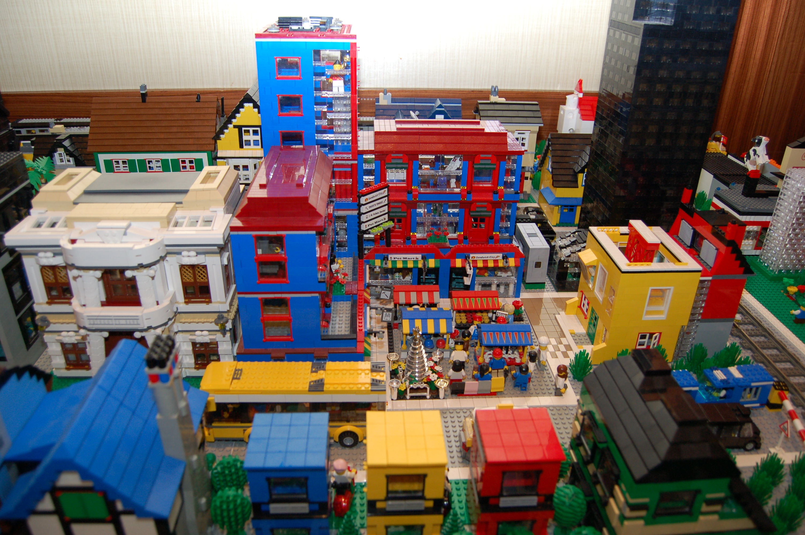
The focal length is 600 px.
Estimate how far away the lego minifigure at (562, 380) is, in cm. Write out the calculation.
Endpoints: (561, 364), (560, 396)
Real size ≈ 3.9 cm
Apparent size = √((561 - 560)² + (396 - 364)²) = 32 px
Depth = focal length · real size / apparent size = 600 · 3.9 / 32 = 73.1 cm
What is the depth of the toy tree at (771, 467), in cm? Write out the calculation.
Endpoints: (762, 459), (782, 481)
Real size ≈ 3.0 cm
Apparent size = √((782 - 762)² + (481 - 459)²) = 30 px
Depth = focal length · real size / apparent size = 600 · 3.0 / 30 = 60.0 cm
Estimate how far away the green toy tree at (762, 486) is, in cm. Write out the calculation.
Endpoints: (753, 472), (770, 498)
Real size ≈ 2.9 cm
Apparent size = √((770 - 753)² + (498 - 472)²) = 31 px
Depth = focal length · real size / apparent size = 600 · 2.9 / 31 = 56.1 cm
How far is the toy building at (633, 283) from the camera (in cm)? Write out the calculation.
Endpoints: (631, 220), (631, 349)
Real size ≈ 17.4 cm
Apparent size = 349 - 220 = 129 px
Depth = focal length · real size / apparent size = 600 · 17.4 / 129 = 80.9 cm
